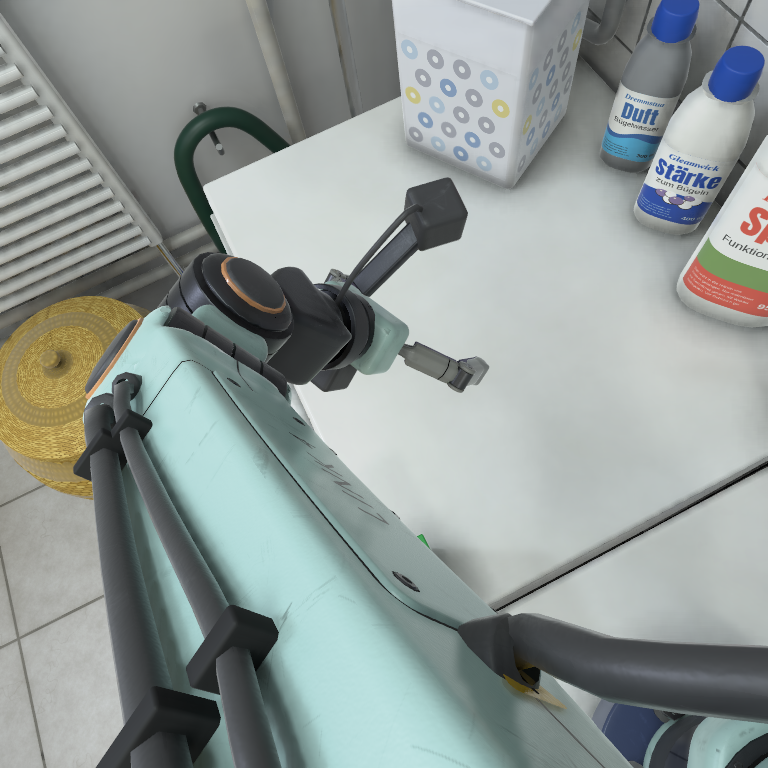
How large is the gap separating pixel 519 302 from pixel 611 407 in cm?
14.6

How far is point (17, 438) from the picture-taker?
1.059 metres

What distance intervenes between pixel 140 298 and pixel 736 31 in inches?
53.30

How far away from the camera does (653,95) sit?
600 millimetres

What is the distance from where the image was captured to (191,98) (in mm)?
1143

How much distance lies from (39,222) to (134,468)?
1167 millimetres

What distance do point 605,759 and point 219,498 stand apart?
67 mm

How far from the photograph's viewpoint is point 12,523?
1520 mm

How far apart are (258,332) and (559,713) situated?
7.35 inches

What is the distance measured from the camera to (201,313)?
217 millimetres

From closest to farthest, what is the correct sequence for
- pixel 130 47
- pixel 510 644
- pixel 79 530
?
pixel 510 644 → pixel 130 47 → pixel 79 530

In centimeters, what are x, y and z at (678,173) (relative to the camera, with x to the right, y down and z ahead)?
(28.4, -20.3, 58.6)

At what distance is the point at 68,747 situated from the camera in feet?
4.299

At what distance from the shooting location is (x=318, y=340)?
282 mm

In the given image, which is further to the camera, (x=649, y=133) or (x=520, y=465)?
(x=649, y=133)

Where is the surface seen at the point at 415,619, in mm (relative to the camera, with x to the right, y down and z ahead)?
(4, 27, 69)

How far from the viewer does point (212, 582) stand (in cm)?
8.3

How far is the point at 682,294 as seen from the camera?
620mm

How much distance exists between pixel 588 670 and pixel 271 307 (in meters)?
0.200

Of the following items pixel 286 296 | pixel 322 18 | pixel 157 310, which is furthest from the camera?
pixel 322 18

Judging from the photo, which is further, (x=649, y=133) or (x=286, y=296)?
(x=649, y=133)

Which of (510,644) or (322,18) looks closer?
(510,644)

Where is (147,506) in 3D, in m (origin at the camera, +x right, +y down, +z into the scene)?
(-0.043, 0.022, 0.109)
